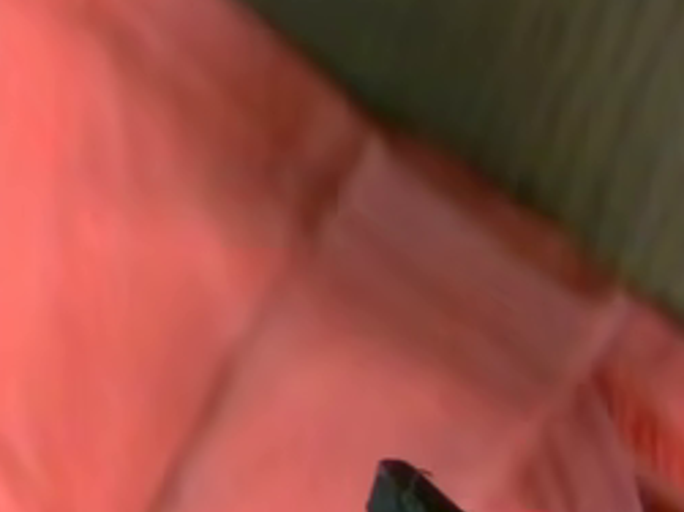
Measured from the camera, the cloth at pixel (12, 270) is 0.212 metres away.
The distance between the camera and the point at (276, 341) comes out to 0.181 metres.
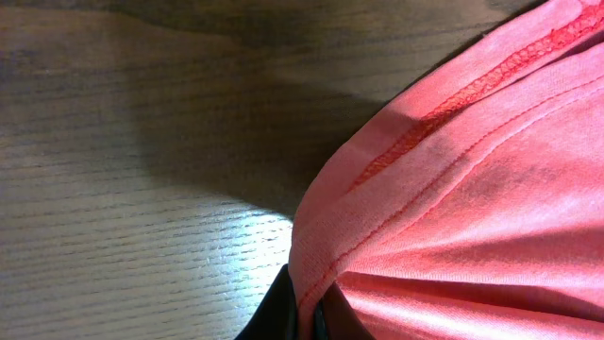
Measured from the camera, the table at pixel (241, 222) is 0.111 metres away.
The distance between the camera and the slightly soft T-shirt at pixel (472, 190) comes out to 0.104 metres.
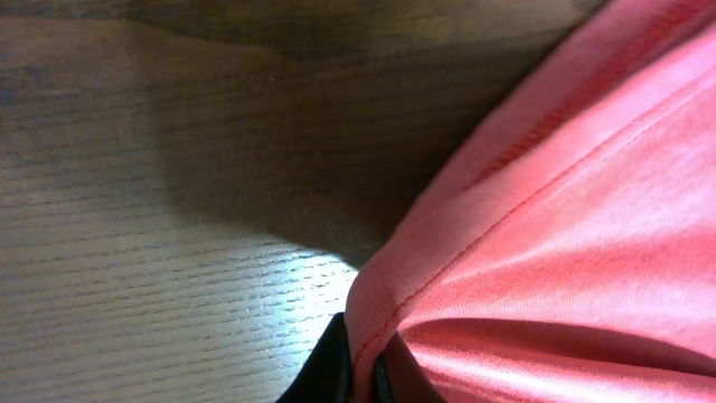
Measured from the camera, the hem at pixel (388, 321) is 0.081 metres away.
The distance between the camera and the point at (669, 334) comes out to 0.126 metres.
